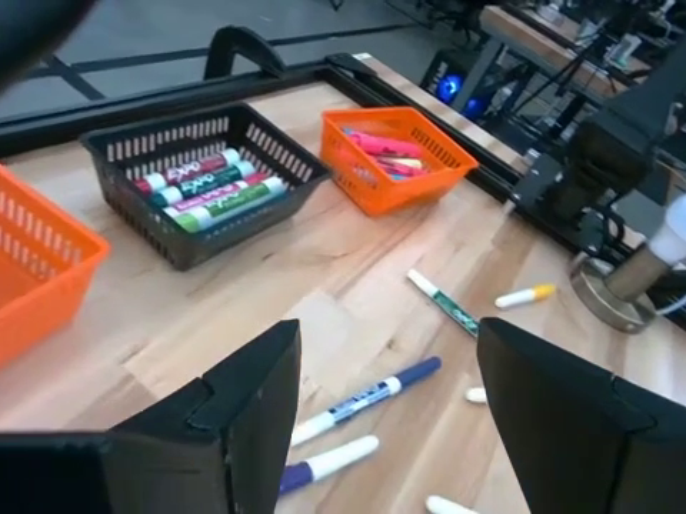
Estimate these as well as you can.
### Pixel x=147, y=250 is how far from the camera?
0.327 m.

### hey which is further back, pixel x=50, y=97 or pixel x=216, y=57
Pixel x=50, y=97.

### Check: pixel x=33, y=334 nearer than 0.2 m to camera?
No.

### Pixel x=103, y=70 is how far from the camera?
2.059 m.

### What's the as-the-crow-flies distance from pixel x=33, y=334 to pixel x=216, y=57?
0.439 m.

